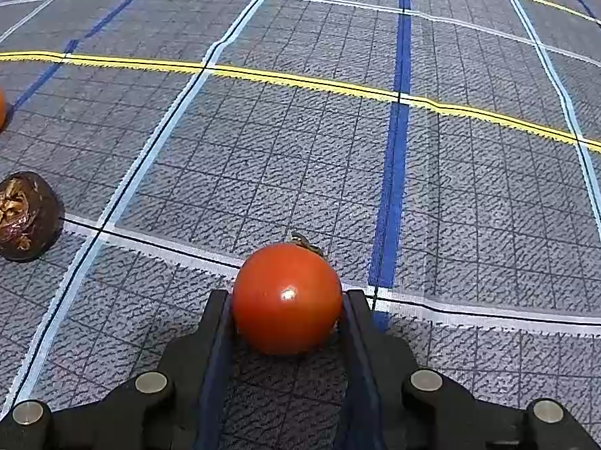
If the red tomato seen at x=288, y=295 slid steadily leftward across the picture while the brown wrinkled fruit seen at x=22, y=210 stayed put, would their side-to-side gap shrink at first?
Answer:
Yes
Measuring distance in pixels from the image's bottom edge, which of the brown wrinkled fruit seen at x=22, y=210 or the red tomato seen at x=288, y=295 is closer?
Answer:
The red tomato
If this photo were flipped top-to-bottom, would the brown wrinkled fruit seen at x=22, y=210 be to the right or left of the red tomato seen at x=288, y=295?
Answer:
Left
